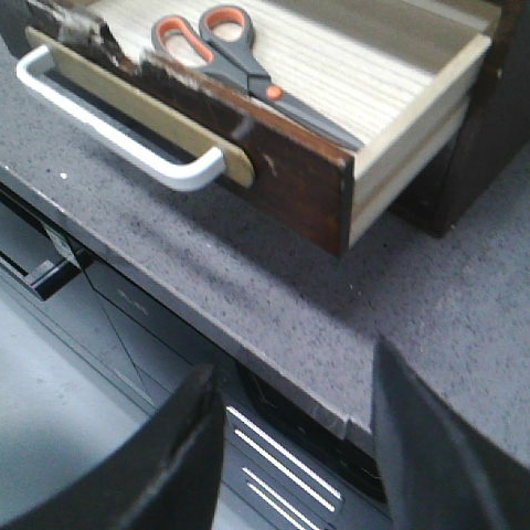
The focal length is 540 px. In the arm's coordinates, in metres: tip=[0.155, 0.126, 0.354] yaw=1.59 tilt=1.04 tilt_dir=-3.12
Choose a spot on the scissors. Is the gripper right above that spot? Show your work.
Scissors: at (230, 60)
Spot straight below the gripper: below the image
Offset right in the image ≈ -0.047 m
Offset up in the image ≈ 0.307 m
Image right, in the arm's axes = (cos(yaw), sin(yaw)) = (cos(1.59), sin(1.59)) = (-0.019, 1.000)
Image up, in the arm's axes = (-sin(yaw), cos(yaw)) = (-1.000, -0.019)
Move = offset right × image right + offset up × image up = -0.047 × (-0.019, 1.000) + 0.307 × (-1.000, -0.019) = (-0.306, -0.053) m
New position = tip + move = (0.155, 0.126) + (-0.306, -0.053) = (-0.151, 0.073) m
Distance to move = √((-0.306)² + (-0.053)²) = 0.311 m
Lined up (within 0.02 m)? 0.311 ≥ 0.02, so no
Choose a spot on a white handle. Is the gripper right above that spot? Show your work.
White handle: at (183, 177)
Spot straight below the gripper: below the image
Offset right in the image ≈ -0.061 m
Offset up in the image ≈ 0.166 m
Image right, in the arm's axes = (cos(yaw), sin(yaw)) = (cos(1.59), sin(1.59)) = (-0.019, 1.000)
Image up, in the arm's axes = (-sin(yaw), cos(yaw)) = (-1.000, -0.019)
Move = offset right × image right + offset up × image up = -0.061 × (-0.019, 1.000) + 0.166 × (-1.000, -0.019) = (-0.165, -0.064) m
New position = tip + move = (0.155, 0.126) + (-0.165, -0.064) = (-0.010, 0.062) m
Distance to move = √((-0.165)² + (-0.064)²) = 0.177 m
Lined up (within 0.02 m)? 0.177 ≥ 0.02, so no
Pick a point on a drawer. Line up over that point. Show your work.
Drawer: at (389, 71)
Spot straight below the gripper: below the image
Offset right in the image ≈ 0.067 m
Offset up in the image ≈ 0.298 m
Image right, in the arm's axes = (cos(yaw), sin(yaw)) = (cos(1.59), sin(1.59)) = (-0.019, 1.000)
Image up, in the arm's axes = (-sin(yaw), cos(yaw)) = (-1.000, -0.019)
Move = offset right × image right + offset up × image up = 0.067 × (-0.019, 1.000) + 0.298 × (-1.000, -0.019) = (-0.299, 0.061) m
New position = tip + move = (0.155, 0.126) + (-0.299, 0.061) = (-0.144, 0.187) m
Distance to move = √((-0.299)² + 0.061²) = 0.305 m
Lined up to begin with (within 0.02 m)? 0.305 ≥ 0.02, so no
